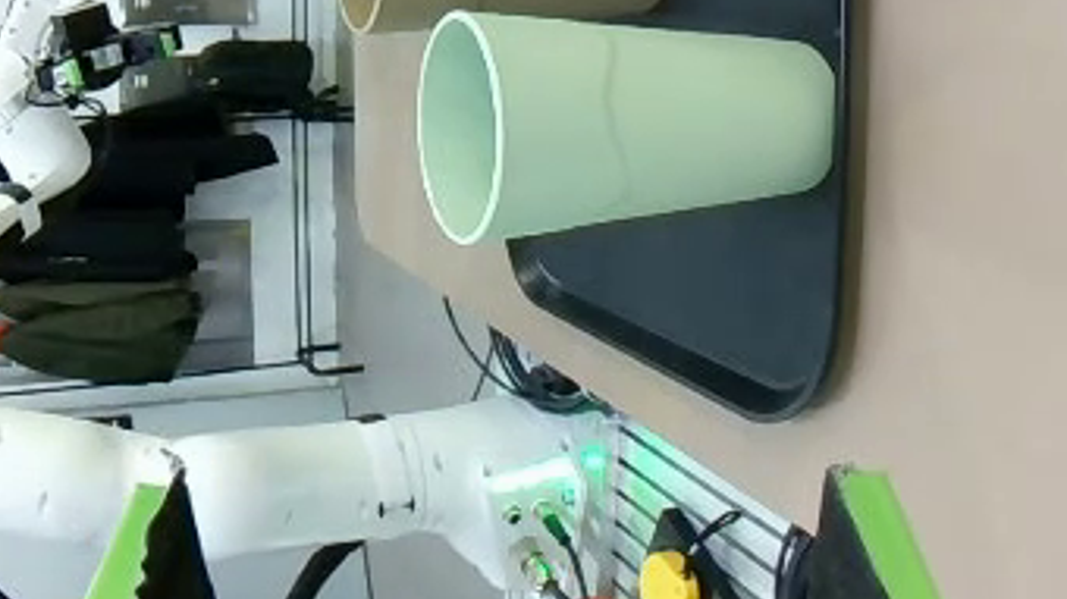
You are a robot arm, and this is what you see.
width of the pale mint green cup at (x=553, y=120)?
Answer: Close to 7.2 centimetres.
